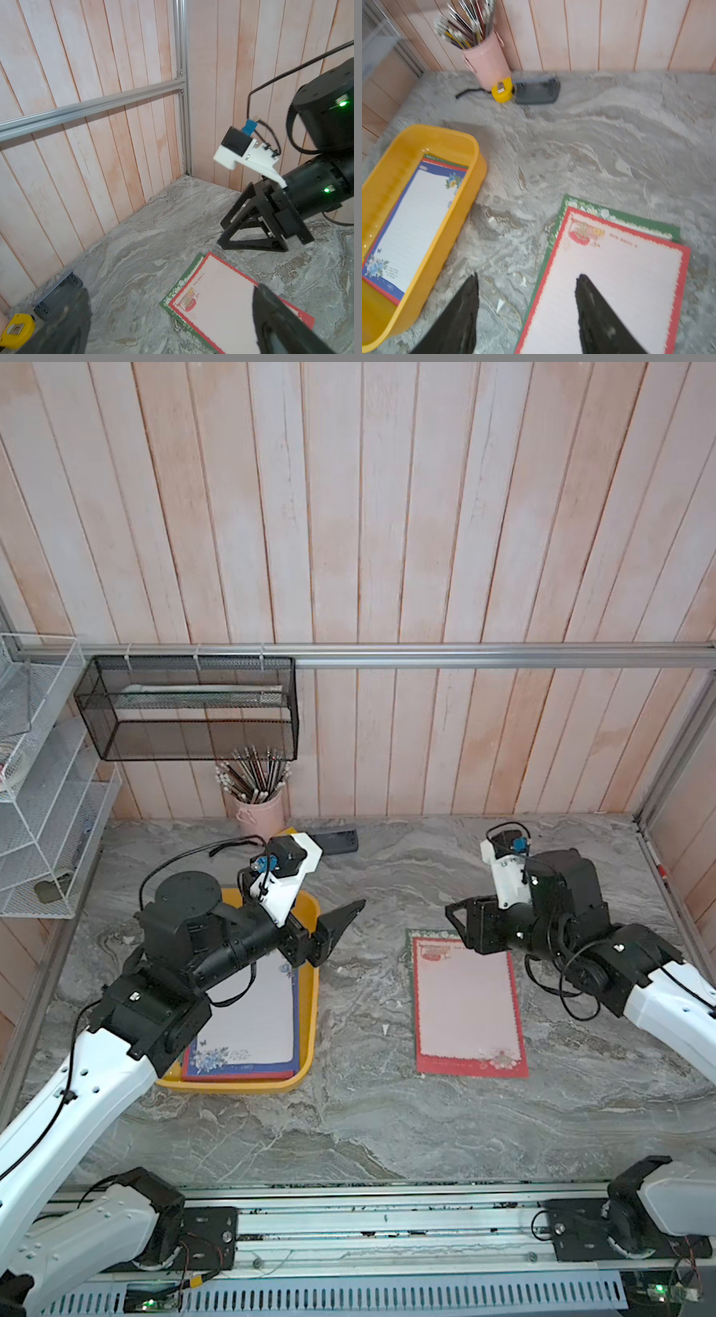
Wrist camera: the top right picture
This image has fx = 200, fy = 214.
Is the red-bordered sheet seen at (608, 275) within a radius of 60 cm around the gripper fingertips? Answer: Yes
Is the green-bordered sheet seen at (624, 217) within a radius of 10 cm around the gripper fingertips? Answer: No
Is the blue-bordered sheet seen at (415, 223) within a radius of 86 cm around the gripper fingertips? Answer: Yes
